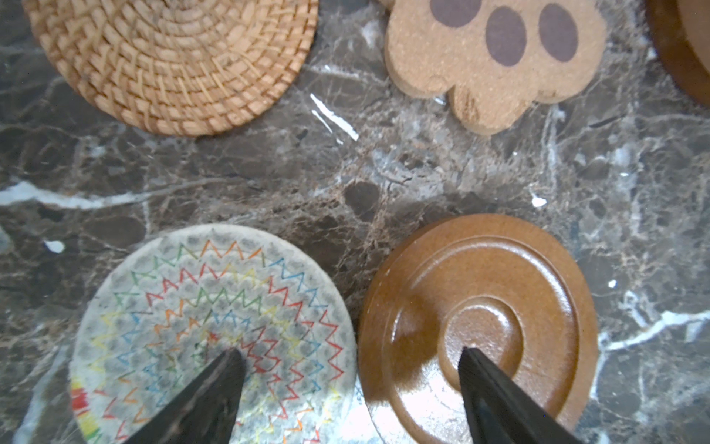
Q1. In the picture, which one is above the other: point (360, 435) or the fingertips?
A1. the fingertips

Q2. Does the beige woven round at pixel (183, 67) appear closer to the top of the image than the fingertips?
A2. yes

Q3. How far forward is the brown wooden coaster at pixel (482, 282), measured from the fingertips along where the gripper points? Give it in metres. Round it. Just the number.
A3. 0.02

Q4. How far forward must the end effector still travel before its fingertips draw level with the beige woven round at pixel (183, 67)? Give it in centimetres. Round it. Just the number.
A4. 5

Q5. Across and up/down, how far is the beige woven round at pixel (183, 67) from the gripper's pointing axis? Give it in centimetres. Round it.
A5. 6 left and 9 up

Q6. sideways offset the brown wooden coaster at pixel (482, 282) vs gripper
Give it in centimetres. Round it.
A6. 6 right

